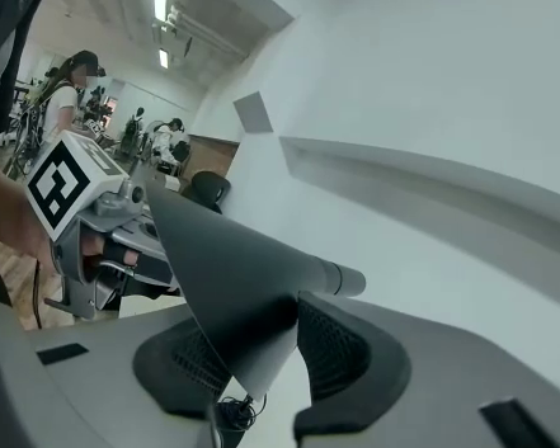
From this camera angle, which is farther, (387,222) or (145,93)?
(145,93)

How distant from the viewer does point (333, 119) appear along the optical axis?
608mm

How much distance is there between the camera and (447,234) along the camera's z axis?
0.420 meters

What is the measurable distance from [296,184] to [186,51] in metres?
4.539

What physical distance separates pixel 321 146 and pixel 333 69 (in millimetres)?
364

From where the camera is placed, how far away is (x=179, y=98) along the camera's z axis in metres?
4.267

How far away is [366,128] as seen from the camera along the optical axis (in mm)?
497

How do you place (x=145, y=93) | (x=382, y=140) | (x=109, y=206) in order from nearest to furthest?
(x=109, y=206), (x=382, y=140), (x=145, y=93)

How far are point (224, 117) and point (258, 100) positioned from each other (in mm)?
1629

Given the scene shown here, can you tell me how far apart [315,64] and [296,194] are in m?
0.683

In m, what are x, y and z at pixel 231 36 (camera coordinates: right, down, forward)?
(-0.778, -2.984, 2.170)

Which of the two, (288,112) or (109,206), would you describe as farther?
(288,112)

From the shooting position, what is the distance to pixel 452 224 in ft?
1.354

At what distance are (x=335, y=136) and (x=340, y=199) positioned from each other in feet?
0.795

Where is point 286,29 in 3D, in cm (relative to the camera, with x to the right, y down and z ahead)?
(4.0, -105.1, 73.8)

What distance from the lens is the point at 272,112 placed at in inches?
31.78

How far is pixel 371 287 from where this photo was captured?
55.7 cm

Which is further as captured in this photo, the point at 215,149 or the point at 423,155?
the point at 215,149

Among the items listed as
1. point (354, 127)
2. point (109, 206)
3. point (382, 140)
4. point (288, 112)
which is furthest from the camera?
point (288, 112)

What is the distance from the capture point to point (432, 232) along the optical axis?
0.452m

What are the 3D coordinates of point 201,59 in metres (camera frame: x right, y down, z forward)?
(-1.888, -3.862, 3.363)

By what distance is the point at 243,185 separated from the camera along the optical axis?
0.960 metres

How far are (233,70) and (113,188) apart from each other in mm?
3925
